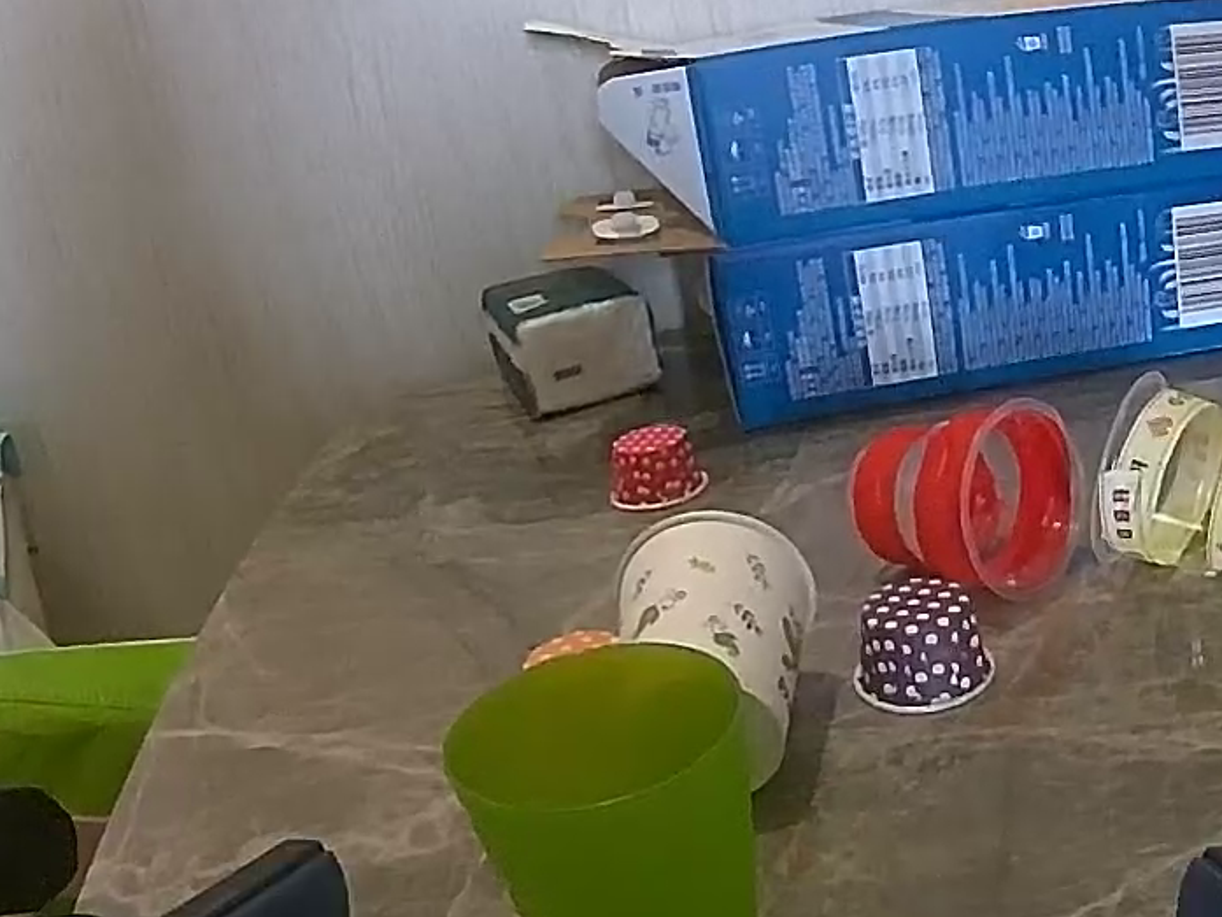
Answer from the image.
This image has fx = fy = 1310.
Is more or less of the red cup near [970, 495] found on the photo's left half than on its right half?
[1] less
[2] more
1
Which direction, left or right in the image, do you nudge the red cup near [970, 495] to move it nearer the green cup near [639, 867]?
[1] right
[2] left
2
Which way should the wrist shift in the image, left or right, to go from hovering above the dark dotted paper cup near [921, 653] to hovering above the white paper cup near [716, 582]?
[1] right
[2] left
2
Suppose the robot wants the dark dotted paper cup near [921, 653] to leave its view as fast as possible. Should it rotate the camera right or left?
[1] right
[2] left
2
